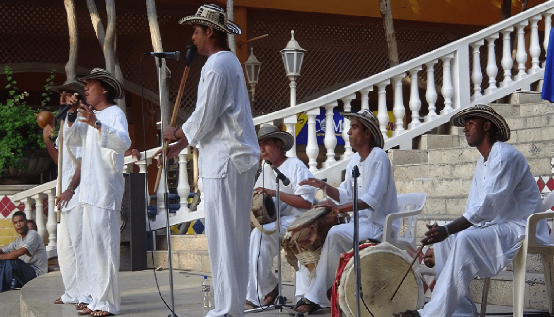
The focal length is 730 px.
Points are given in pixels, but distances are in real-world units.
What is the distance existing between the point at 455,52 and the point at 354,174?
559 cm

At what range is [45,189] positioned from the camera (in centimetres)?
970

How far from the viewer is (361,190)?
5.33m

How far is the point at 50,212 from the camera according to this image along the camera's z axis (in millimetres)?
9648

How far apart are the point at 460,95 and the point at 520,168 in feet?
14.5

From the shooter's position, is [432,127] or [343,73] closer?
[432,127]

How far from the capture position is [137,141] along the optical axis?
1504 centimetres

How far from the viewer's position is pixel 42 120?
6.46 m

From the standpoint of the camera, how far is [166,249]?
29.3 ft

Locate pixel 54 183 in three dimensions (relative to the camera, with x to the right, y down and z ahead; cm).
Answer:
(-291, 32, 949)

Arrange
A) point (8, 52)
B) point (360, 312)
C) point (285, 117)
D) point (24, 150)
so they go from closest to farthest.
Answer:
point (360, 312)
point (285, 117)
point (24, 150)
point (8, 52)

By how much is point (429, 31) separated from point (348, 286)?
12.1m

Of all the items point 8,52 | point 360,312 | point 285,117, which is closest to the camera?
point 360,312

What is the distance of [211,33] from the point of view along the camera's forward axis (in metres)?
4.22

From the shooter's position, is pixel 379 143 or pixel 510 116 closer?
pixel 379 143

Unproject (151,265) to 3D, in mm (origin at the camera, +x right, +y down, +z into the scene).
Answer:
(-1551, 1317, 8961)

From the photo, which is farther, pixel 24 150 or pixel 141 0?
pixel 141 0

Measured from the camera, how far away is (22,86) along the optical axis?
49.1 feet

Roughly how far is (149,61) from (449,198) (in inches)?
136

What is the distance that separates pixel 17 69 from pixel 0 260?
5.29 metres

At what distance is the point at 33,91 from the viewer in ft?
49.6

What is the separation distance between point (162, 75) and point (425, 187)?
3622mm

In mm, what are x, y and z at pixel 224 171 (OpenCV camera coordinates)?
(-293, 72, 4082)
